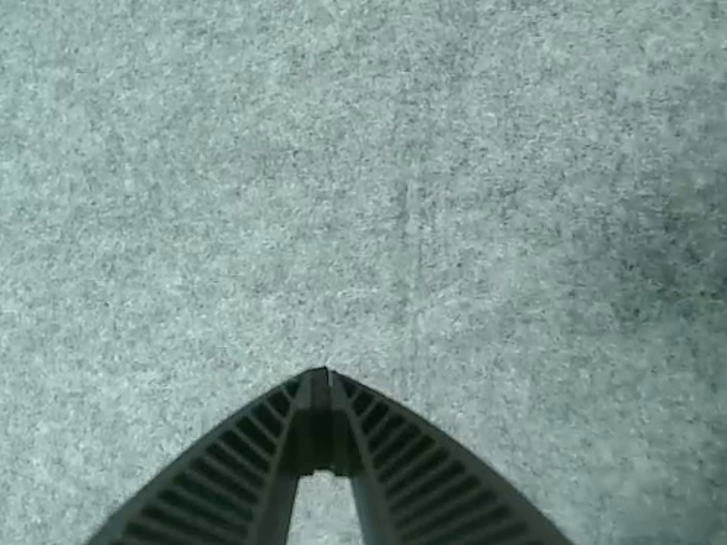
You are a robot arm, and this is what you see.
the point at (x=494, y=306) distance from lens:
225 mm
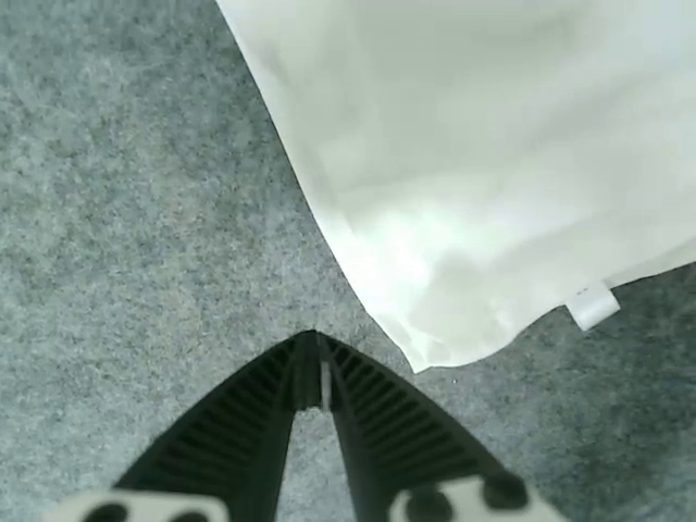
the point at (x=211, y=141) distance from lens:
147 mm
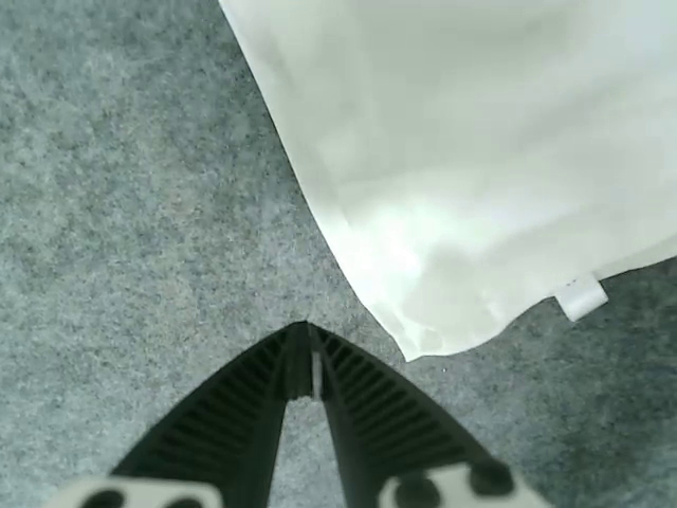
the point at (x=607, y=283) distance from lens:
174 mm
